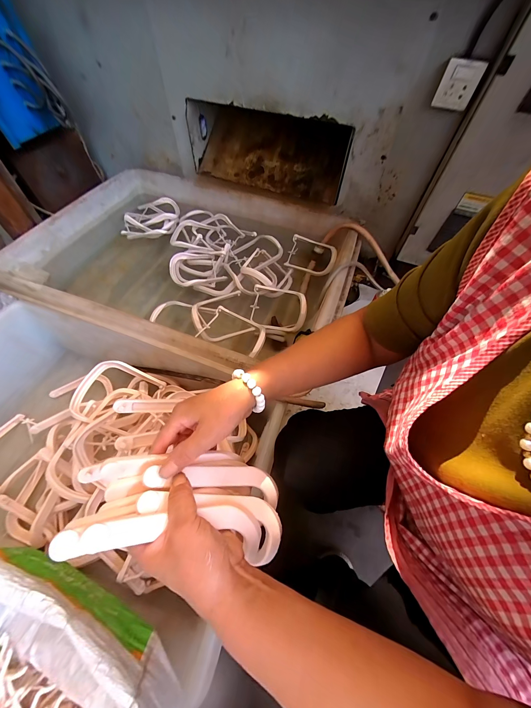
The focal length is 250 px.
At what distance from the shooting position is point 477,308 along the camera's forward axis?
20.4cm

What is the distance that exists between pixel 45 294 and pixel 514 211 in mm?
976

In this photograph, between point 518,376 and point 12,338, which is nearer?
point 518,376

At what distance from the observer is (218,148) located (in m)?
1.148

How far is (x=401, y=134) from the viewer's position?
3.025ft

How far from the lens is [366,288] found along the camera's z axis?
1.204 m

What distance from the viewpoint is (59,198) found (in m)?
1.136

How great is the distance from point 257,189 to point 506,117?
2.700 feet

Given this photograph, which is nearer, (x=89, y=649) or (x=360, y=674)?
(x=360, y=674)

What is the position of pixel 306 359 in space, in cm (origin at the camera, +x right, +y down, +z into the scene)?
(5.3, 0.7, 33.4)

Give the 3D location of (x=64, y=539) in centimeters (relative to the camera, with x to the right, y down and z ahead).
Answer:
(-16.8, 15.5, 21.2)

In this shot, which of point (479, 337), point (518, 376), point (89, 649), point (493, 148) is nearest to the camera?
point (518, 376)

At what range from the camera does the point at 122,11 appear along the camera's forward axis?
82.0 centimetres

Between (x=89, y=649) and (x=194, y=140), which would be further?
(x=194, y=140)

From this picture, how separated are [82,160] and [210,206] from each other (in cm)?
64.5

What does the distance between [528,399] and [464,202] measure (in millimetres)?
1016

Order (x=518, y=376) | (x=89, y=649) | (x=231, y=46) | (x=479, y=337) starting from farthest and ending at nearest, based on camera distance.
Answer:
1. (x=231, y=46)
2. (x=89, y=649)
3. (x=479, y=337)
4. (x=518, y=376)

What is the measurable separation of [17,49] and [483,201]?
1.546m

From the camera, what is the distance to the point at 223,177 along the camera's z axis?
3.750 feet

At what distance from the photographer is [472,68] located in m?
0.718

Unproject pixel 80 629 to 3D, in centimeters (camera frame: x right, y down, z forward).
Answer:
(-22.1, 33.0, 30.4)

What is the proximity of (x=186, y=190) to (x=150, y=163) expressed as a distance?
0.868 ft

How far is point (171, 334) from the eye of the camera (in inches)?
26.18
